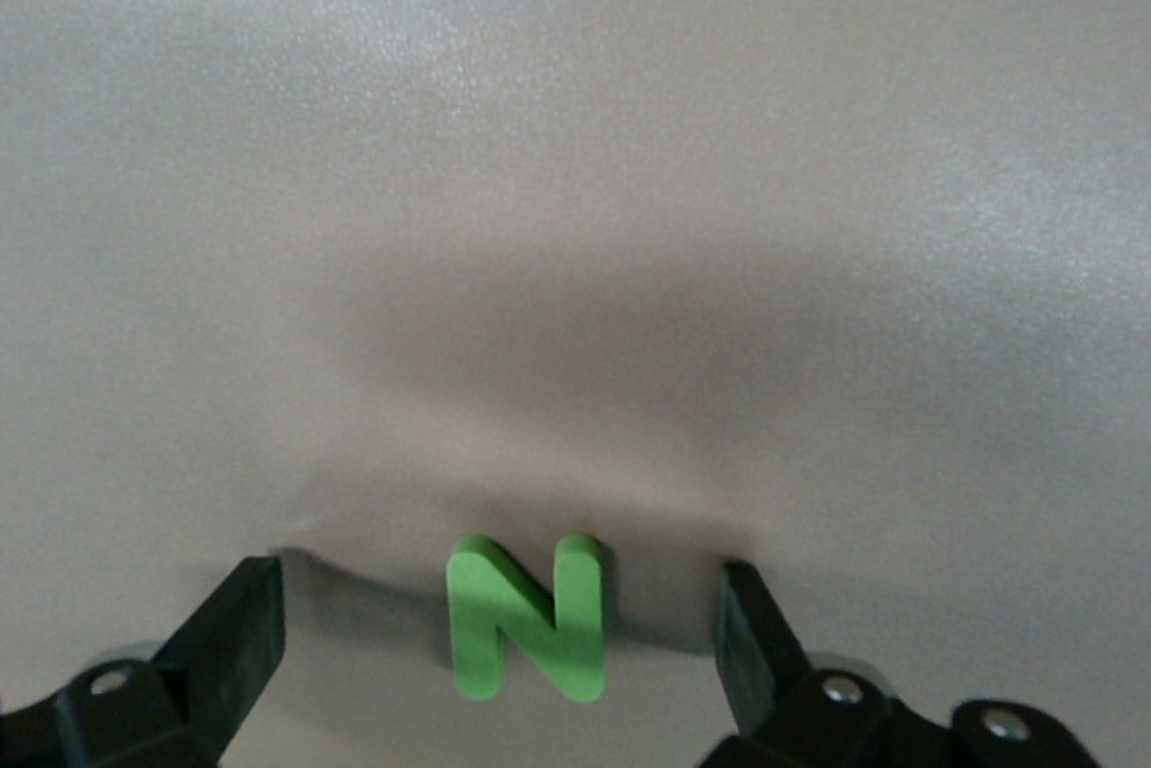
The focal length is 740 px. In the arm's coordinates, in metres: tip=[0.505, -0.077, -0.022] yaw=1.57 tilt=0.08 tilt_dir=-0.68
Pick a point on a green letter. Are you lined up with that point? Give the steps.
Green letter: pixel (496, 601)
Where the gripper would land: (500, 598)
Error right in the image ≈ 0.002 m
Error up in the image ≈ 0.011 m
Image right, in the arm's axes = (cos(yaw), sin(yaw)) = (cos(1.57), sin(1.57)) = (0.001, 1.000)
Image up, in the arm's axes = (-sin(yaw), cos(yaw)) = (-1.000, 0.001)
Move = error right × image right + error up × image up = 0.002 × (0.001, 1.000) + 0.011 × (-1.000, 0.001) = (-0.011, 0.002) m
Target = tip + move = (0.505, -0.077) + (-0.011, 0.002) = (0.494, -0.075) m
Distance to move = √((-0.011)² + 0.002²) = 0.011 m
Lined up (within 0.02 m)? 0.011 < 0.02, so yes
